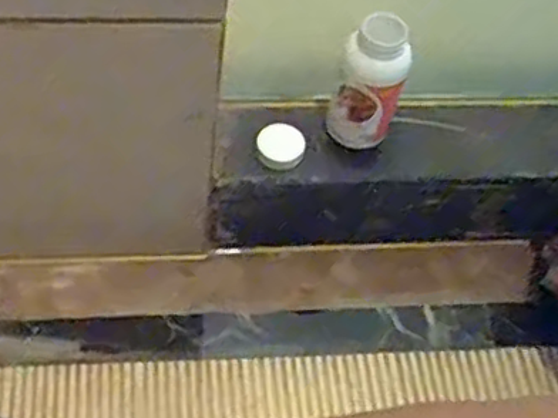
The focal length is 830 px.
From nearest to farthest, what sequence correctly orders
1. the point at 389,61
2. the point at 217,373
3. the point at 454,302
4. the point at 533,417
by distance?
the point at 533,417 < the point at 389,61 < the point at 217,373 < the point at 454,302

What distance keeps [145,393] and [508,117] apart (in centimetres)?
37.2

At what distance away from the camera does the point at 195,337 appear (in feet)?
2.216

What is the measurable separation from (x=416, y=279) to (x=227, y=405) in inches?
7.70

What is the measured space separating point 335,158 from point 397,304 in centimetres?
14.4

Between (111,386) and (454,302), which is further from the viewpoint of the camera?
(454,302)

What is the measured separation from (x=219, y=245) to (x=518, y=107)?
27.1 cm

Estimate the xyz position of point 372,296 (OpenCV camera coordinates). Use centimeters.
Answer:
(8.0, 7.6, 72.4)

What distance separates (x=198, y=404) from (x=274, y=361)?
0.068 metres

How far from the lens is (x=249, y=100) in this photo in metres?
0.672

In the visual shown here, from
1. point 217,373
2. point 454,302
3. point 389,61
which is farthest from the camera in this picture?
point 454,302

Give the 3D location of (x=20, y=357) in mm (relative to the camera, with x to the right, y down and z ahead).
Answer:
(-206, 119, 646)

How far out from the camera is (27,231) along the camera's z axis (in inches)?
26.71

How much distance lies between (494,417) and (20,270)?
1.558ft

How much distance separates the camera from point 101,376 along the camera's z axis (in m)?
0.635

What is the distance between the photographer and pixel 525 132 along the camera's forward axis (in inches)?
28.30

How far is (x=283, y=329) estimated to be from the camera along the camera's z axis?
2.248 ft

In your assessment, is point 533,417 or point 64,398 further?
point 64,398

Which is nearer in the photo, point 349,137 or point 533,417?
point 533,417

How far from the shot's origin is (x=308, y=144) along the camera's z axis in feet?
2.153

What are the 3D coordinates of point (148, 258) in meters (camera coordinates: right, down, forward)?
(-0.111, 0.042, 0.697)

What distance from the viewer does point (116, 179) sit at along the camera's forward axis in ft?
2.123

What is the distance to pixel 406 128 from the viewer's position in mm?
683
